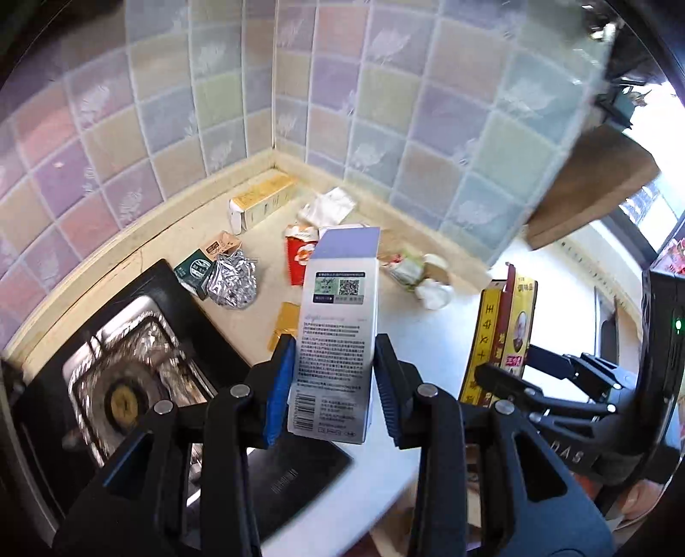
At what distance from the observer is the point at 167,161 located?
0.38 meters

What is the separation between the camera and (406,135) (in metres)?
0.38

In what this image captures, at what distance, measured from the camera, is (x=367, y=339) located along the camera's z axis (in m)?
0.11

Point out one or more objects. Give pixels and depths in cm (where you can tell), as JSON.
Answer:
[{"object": "gold wrapper", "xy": [285, 326], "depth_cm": 34.9}, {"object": "yellow-white box", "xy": [261, 202], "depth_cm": 45.8}, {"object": "wooden board", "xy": [600, 184]}, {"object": "gas stove", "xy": [124, 386], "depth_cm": 24.6}, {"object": "green carton", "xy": [195, 270], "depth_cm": 37.0}, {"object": "foil ball", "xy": [231, 279], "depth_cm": 36.7}]

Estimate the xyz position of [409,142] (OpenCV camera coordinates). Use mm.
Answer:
(117, -212, 379)

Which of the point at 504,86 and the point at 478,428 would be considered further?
the point at 504,86

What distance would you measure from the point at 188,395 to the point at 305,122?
1.742ft

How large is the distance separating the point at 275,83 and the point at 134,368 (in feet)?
1.94

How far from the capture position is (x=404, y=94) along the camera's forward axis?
1.084 ft

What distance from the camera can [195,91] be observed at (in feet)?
1.10

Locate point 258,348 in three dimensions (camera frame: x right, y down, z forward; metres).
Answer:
(-0.114, 0.108, 0.357)

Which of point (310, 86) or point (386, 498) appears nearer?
point (386, 498)

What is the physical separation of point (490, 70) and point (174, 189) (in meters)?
0.58

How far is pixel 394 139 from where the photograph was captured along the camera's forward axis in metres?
0.39

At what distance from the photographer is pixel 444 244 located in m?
0.45

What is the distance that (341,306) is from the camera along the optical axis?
115 millimetres

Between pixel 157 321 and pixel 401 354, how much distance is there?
1.258 feet

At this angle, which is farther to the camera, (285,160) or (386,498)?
(285,160)
